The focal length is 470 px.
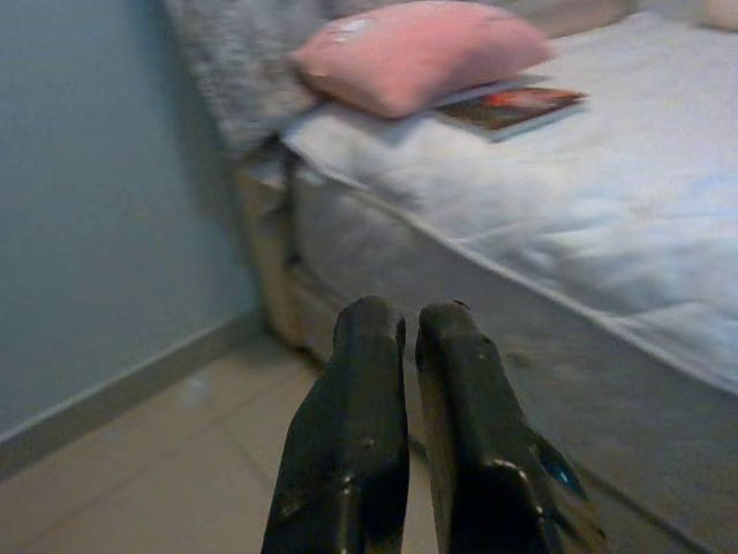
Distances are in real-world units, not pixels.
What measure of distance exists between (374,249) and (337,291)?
17.9 centimetres

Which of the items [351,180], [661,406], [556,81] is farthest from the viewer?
[556,81]

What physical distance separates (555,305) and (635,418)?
135 mm

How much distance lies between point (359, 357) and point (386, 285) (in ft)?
2.154

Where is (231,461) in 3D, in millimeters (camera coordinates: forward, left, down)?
(918, 275, 360)

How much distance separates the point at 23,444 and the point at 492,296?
3.202 feet

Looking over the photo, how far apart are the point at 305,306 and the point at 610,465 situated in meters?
0.651

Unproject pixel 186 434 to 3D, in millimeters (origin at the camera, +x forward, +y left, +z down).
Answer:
(980, 387, 329)

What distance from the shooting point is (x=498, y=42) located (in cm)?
76.1

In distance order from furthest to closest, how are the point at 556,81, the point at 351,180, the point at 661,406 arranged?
the point at 556,81 > the point at 351,180 > the point at 661,406

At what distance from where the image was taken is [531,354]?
545 mm

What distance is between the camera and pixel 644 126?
0.634m

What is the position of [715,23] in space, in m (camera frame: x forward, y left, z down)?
(1.127, -0.831, -0.613)

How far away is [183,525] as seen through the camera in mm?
825

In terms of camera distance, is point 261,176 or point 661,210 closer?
point 661,210

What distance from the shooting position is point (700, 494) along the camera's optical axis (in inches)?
17.59

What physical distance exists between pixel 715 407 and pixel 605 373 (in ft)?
0.308

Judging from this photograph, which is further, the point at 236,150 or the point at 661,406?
the point at 236,150

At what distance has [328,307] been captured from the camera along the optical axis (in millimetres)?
921

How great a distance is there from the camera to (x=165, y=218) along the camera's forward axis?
0.925m

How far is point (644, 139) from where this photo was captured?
593 millimetres

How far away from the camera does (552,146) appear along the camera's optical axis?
1.968 ft
